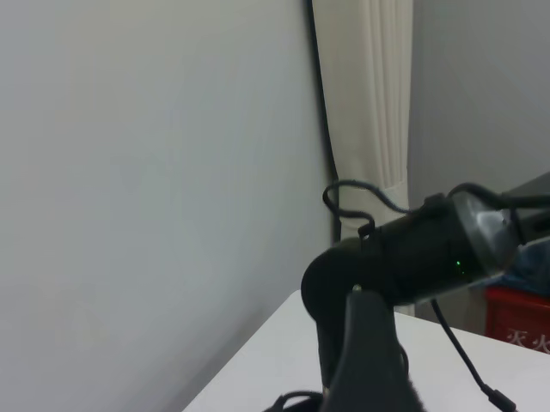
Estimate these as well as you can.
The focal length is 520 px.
Point (283, 42) is at a depth of 1.19 meters.
The photo places point (4, 29) at a depth of 0.57 meters.
From where the picture was taken, point (161, 75) is about 0.82 meters away.
Point (283, 42) lies at a distance from point (4, 29) of about 0.71 meters.
The actual distance between point (234, 366) and point (290, 138) is close to 0.61 meters.
The estimated depth of point (234, 366) from the camera is 0.89 meters.
The z-distance from the camera to point (290, 138) is 1.30 meters.
In the real scene, point (161, 75) and point (70, 244) are separated by 0.30 meters, point to point.
